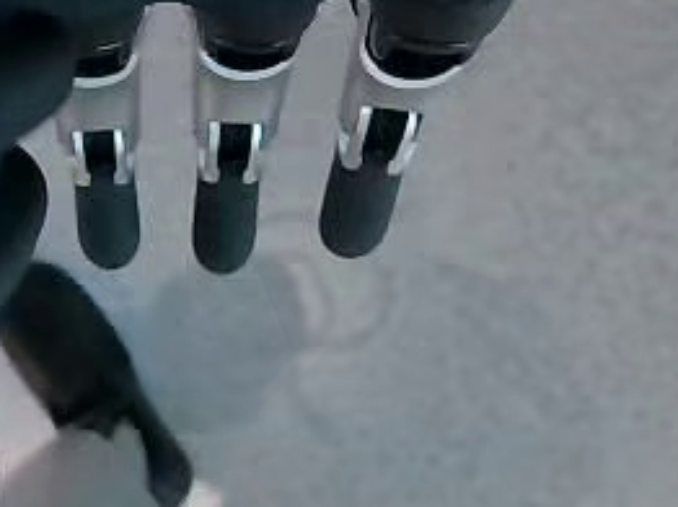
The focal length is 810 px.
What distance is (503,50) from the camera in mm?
560

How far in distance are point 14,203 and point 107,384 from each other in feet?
1.46

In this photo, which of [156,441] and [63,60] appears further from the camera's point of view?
[156,441]

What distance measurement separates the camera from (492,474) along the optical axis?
21.08 inches

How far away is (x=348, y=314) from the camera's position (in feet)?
1.77

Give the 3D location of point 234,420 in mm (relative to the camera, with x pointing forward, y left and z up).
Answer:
(524, 65, -106)

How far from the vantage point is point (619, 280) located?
55.4cm

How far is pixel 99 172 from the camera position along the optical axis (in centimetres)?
18.0

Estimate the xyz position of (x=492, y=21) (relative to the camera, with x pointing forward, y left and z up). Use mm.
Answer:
(128, -19, 30)

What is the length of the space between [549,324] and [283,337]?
16.0 cm

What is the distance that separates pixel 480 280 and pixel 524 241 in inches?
1.31

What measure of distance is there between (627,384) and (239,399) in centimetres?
23.3

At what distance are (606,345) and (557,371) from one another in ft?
0.10

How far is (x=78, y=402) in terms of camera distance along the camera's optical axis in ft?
1.63

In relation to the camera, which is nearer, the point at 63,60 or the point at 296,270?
the point at 63,60

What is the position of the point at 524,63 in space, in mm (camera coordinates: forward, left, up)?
(559, -102, 106)

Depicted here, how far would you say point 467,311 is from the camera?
0.54m

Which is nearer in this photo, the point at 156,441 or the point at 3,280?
the point at 3,280

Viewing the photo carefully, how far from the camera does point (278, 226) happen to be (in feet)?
1.78

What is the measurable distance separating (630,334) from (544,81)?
6.28 inches

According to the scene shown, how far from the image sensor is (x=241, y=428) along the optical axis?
52.4 cm
